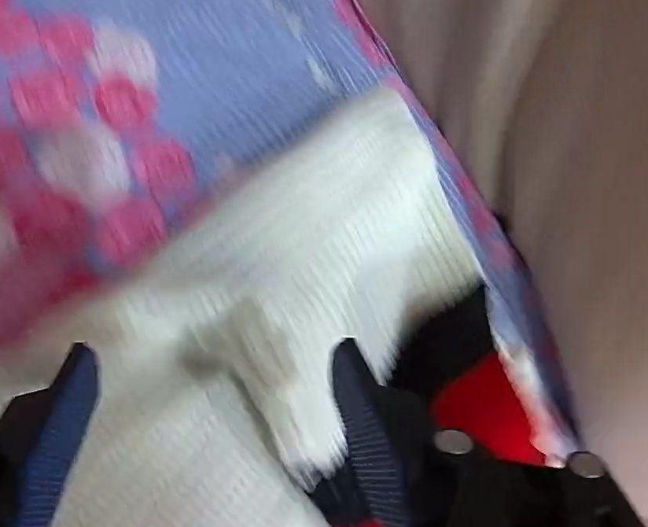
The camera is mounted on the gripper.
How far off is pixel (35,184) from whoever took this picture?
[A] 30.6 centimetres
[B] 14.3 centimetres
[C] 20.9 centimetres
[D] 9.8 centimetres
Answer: B
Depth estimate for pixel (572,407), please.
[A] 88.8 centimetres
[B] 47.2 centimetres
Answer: B
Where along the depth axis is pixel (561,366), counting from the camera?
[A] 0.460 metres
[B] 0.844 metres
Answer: A
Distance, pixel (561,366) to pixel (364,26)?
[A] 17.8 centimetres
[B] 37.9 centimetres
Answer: B
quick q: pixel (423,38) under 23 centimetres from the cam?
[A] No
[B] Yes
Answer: A
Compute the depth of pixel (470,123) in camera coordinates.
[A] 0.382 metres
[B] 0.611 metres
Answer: A
